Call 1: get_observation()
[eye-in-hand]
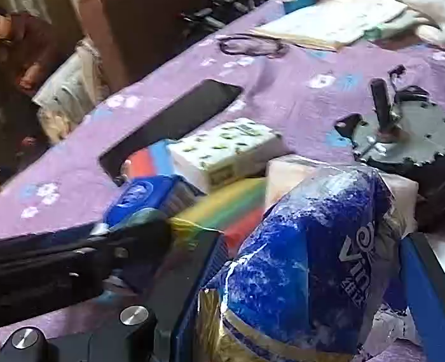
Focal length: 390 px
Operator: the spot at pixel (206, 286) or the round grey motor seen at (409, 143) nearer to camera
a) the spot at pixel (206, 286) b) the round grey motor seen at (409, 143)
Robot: a) the spot at pixel (206, 286)
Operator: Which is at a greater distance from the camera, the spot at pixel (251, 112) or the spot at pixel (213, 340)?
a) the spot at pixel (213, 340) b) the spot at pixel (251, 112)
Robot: b) the spot at pixel (251, 112)
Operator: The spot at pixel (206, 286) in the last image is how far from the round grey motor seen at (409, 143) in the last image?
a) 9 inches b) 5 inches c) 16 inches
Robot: b) 5 inches
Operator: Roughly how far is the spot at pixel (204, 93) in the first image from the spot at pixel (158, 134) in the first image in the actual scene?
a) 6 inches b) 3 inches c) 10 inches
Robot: b) 3 inches
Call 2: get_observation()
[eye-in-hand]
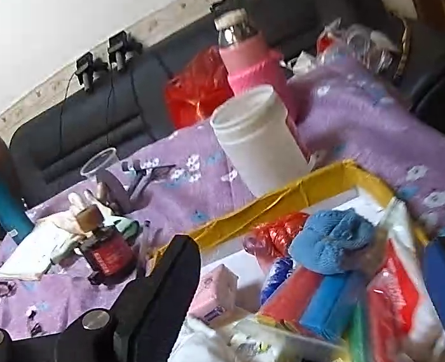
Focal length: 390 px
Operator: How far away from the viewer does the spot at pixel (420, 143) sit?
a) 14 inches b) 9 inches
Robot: a) 14 inches
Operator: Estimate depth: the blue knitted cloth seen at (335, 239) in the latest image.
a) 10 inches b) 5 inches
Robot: a) 10 inches
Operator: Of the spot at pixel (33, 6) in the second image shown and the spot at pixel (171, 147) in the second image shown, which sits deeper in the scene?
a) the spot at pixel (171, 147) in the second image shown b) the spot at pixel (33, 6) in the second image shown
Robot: b) the spot at pixel (33, 6) in the second image shown
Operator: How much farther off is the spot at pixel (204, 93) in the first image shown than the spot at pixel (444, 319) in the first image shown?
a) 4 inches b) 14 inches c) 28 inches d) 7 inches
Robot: b) 14 inches
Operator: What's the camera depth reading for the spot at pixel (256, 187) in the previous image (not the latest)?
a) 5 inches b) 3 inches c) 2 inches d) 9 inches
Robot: d) 9 inches
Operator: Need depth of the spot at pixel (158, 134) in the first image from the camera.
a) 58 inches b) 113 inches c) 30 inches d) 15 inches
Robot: d) 15 inches
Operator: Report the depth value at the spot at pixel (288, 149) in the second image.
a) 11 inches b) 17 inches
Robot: b) 17 inches
